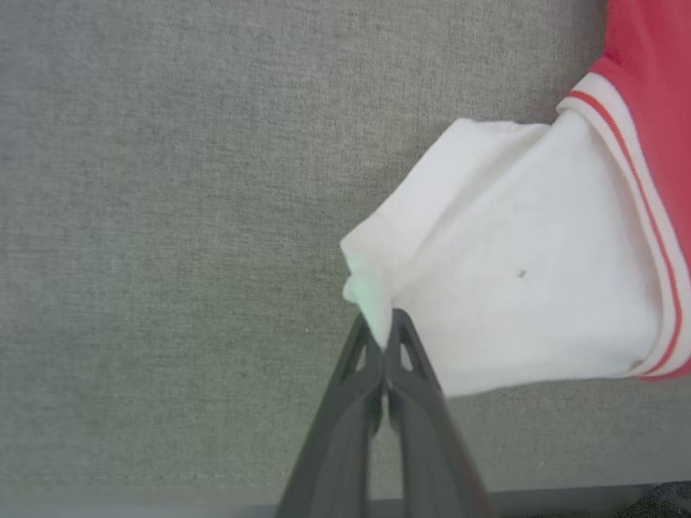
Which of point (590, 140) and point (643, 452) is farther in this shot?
point (643, 452)

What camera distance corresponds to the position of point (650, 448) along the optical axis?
16.6 cm

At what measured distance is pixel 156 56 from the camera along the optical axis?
15.2 centimetres

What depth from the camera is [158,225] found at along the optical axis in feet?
0.499

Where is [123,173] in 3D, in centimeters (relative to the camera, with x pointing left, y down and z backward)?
(8.2, -3.2, -15.2)

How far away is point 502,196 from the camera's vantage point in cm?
12.3

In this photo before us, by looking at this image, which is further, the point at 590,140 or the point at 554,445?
the point at 554,445

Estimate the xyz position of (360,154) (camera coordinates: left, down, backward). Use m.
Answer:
(-0.006, -0.041, -0.151)

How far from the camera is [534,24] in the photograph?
153mm

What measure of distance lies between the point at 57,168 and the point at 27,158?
0.012 m

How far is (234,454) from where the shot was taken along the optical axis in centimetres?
15.6

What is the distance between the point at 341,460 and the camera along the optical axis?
60 millimetres

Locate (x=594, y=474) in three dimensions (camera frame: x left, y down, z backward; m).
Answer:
(-0.114, 0.100, -0.165)

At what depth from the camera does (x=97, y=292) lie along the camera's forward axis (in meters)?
0.153

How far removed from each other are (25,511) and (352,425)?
0.548 ft

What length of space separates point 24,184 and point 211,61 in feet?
0.272

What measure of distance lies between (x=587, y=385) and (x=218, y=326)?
0.159 m

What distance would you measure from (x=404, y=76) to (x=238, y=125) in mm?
67

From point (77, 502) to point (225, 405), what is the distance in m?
0.068

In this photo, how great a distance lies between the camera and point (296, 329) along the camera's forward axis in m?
0.153
